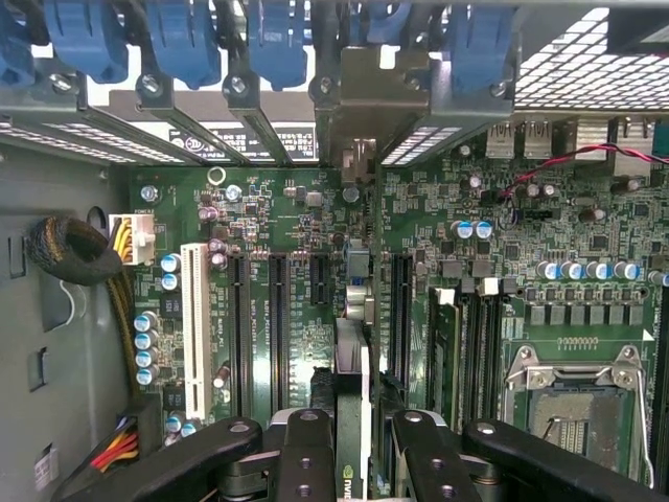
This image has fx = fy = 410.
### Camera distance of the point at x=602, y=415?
218 mm from the camera.

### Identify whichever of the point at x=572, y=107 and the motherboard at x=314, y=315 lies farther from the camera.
That would be the motherboard at x=314, y=315.

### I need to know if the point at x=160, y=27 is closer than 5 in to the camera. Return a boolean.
true

